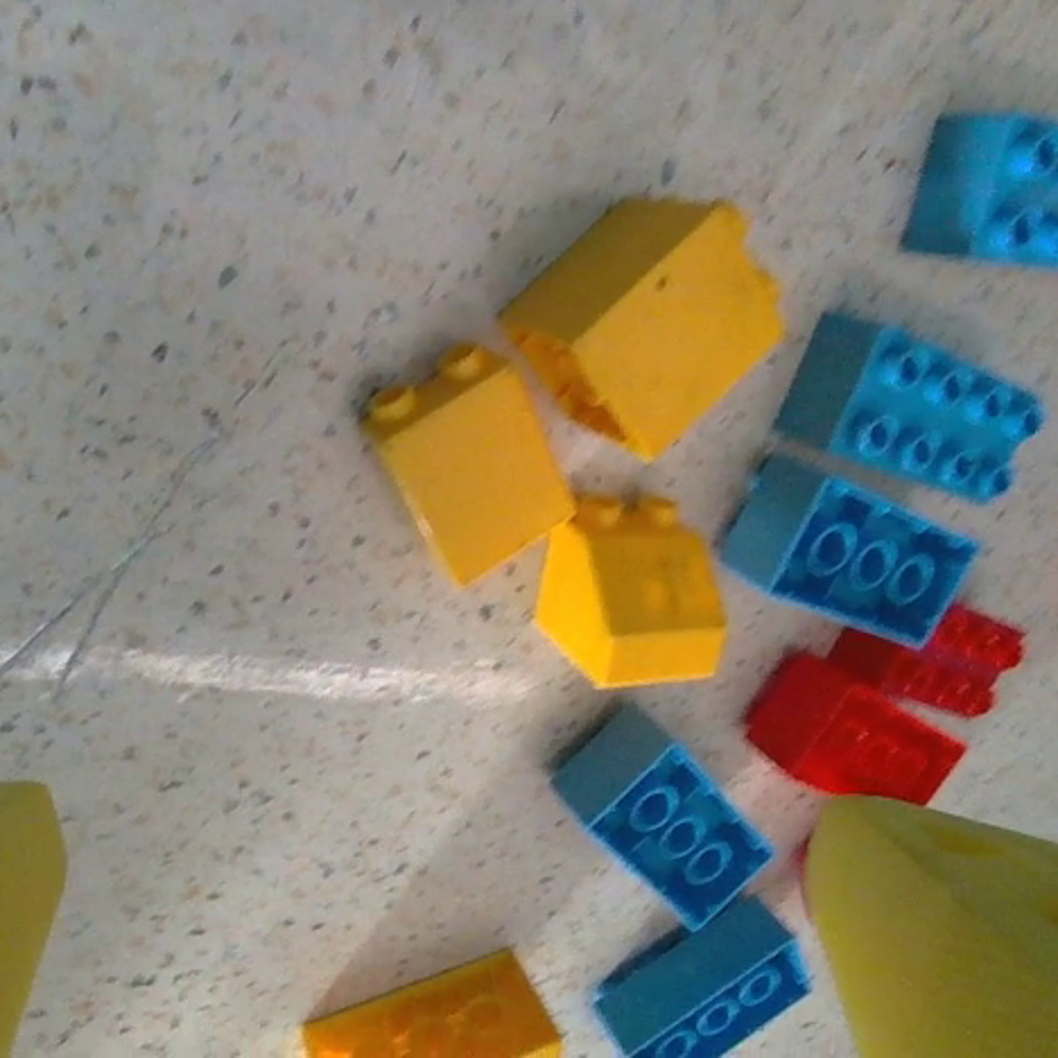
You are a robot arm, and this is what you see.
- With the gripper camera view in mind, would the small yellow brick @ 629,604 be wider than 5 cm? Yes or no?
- no
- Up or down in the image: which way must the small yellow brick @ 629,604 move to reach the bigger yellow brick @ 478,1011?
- down
